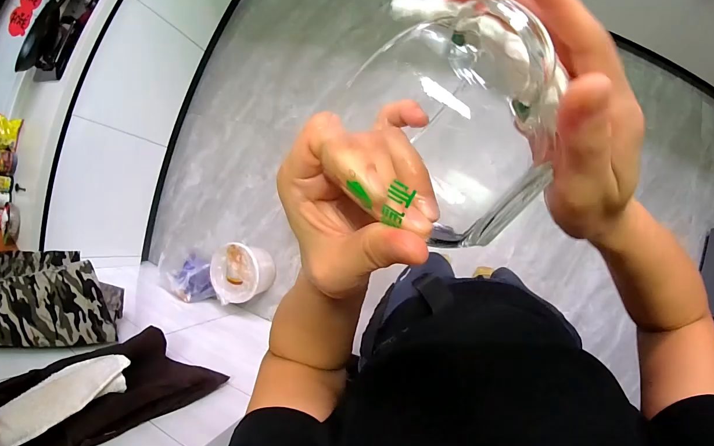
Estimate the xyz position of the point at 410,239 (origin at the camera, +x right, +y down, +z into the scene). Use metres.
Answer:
(0.021, 0.007, 0.142)

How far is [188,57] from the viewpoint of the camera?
146.5cm

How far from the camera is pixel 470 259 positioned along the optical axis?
1.278m

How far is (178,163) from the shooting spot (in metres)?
1.643

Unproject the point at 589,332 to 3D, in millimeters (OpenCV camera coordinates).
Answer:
(926, 443, 1161)

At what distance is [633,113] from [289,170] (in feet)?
0.509

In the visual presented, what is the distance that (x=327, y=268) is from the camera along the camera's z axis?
170 millimetres

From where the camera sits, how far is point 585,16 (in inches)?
3.61

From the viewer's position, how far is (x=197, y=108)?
166.9 cm

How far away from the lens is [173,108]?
151.6 cm

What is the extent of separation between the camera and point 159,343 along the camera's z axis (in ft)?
2.534

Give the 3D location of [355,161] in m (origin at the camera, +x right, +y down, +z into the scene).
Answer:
(-0.001, -0.026, 0.146)

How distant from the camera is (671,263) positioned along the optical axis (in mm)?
178
